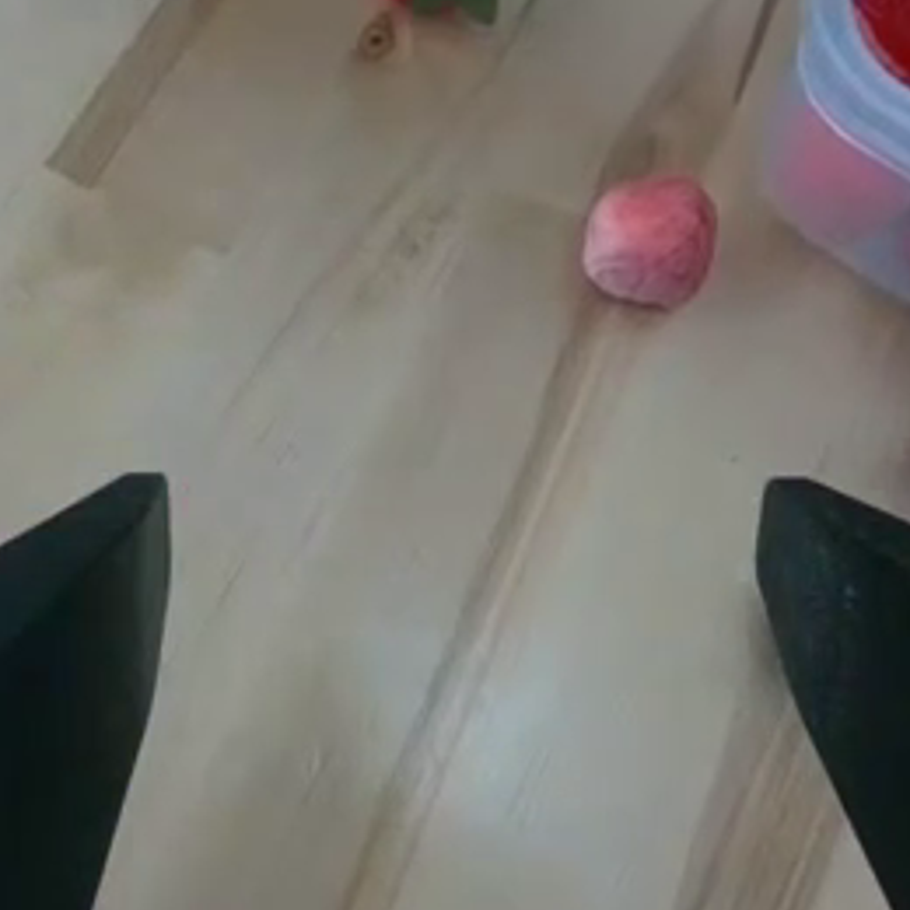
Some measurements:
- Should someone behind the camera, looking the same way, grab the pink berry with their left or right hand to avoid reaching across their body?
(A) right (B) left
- A
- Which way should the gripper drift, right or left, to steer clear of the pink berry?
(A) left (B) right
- A
